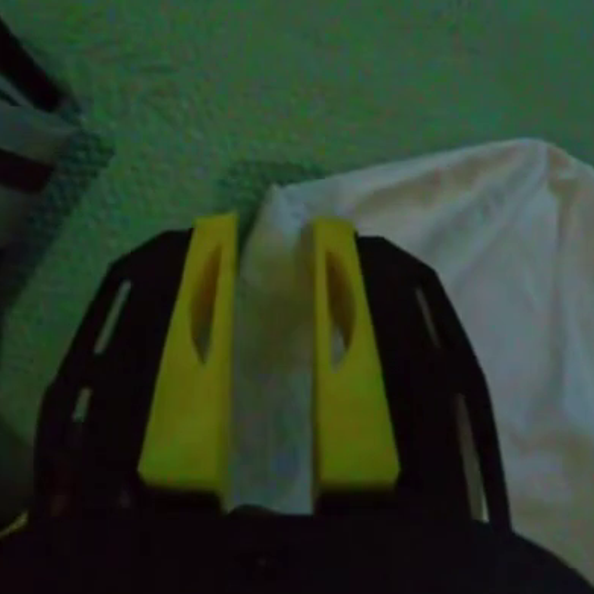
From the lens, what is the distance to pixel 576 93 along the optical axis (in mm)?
265

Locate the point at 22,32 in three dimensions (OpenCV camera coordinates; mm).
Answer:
(-185, -171, 211)

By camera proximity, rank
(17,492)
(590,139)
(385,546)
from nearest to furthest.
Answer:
(385,546) → (17,492) → (590,139)

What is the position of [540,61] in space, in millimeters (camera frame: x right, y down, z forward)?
(189, -172, 262)

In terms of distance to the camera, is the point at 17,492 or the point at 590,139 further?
the point at 590,139

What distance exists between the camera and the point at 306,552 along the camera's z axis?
0.168 ft

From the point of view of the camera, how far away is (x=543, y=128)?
0.255 m

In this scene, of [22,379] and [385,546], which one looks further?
[22,379]

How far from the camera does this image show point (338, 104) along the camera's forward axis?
0.777 feet

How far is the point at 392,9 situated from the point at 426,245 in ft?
0.552

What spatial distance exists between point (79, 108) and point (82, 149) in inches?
1.10

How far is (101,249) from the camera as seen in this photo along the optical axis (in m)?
0.218

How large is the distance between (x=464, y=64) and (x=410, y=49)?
40 mm

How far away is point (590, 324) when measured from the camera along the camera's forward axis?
0.242 meters

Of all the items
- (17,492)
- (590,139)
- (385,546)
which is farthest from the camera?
(590,139)

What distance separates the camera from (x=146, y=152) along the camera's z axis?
222 mm

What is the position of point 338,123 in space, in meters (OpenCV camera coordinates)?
(0.025, -0.101, 0.236)

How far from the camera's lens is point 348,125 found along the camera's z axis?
0.237m

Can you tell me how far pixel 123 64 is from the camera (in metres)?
0.223

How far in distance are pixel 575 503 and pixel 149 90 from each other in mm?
369

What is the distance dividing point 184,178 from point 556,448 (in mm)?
271

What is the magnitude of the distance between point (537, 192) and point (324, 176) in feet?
0.454

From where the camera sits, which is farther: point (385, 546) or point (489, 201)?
point (489, 201)
